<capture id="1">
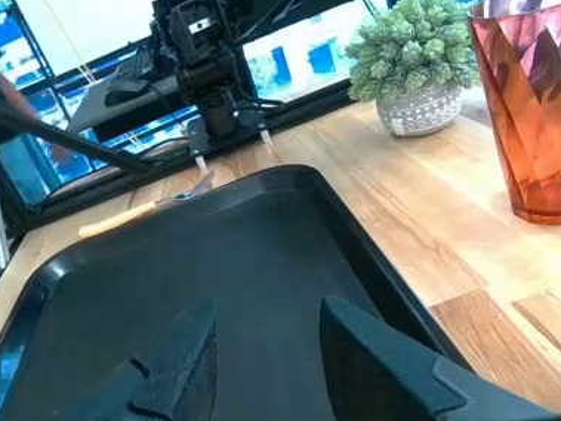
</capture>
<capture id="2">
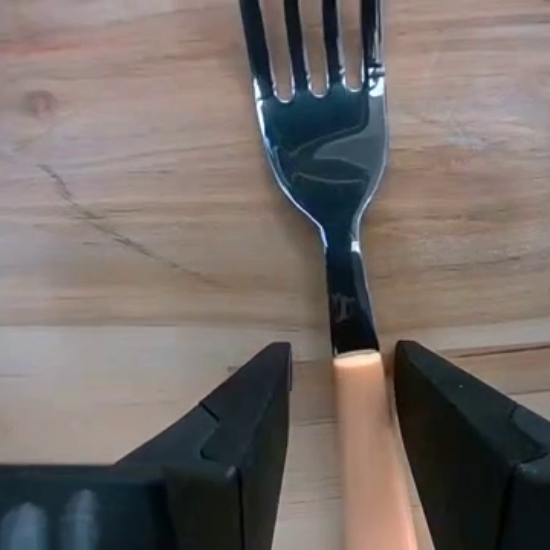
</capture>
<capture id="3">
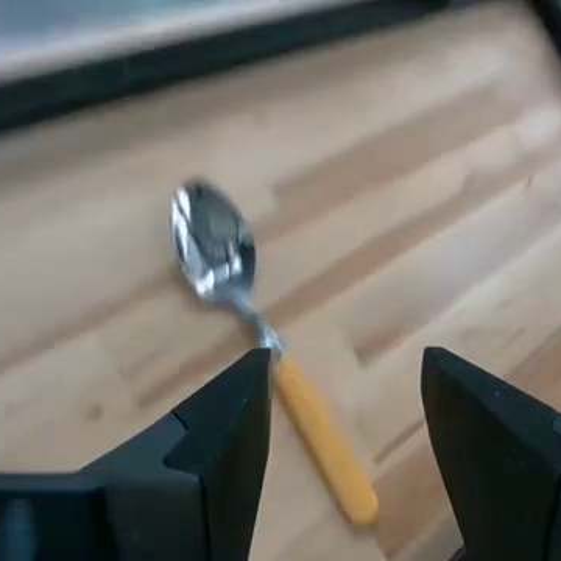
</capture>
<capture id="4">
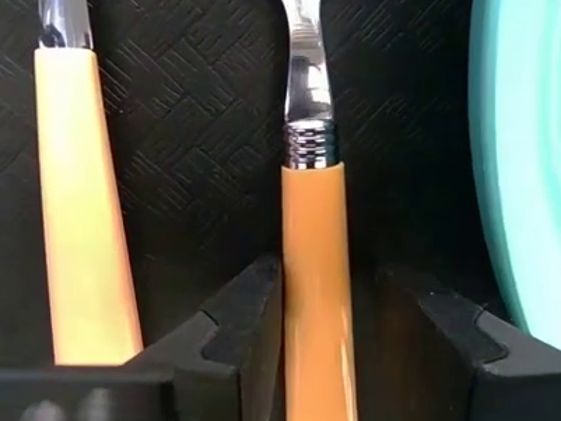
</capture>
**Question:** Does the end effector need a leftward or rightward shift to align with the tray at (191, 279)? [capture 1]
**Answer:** Left

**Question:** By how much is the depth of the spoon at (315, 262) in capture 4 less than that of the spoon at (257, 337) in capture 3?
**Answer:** 17.1 cm

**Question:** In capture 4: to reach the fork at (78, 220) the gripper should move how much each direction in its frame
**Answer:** 5.1 cm left, 2.1 cm up, 1.5 cm back

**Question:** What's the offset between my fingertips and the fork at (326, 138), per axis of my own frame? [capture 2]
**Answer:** 0.5 cm left, 4.9 cm up, 0.1 cm back

